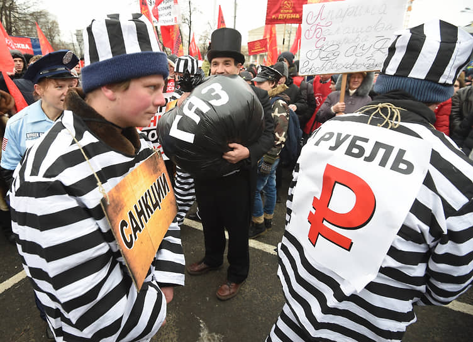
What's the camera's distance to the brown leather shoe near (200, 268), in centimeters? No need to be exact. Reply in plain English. It's 187 centimeters away.
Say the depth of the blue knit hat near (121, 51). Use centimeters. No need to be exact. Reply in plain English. The blue knit hat near (121, 51) sits about 86 centimeters away.
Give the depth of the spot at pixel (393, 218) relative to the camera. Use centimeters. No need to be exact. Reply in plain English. Maybe 80 centimeters.
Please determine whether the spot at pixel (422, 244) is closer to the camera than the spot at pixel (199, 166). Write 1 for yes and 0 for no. 1
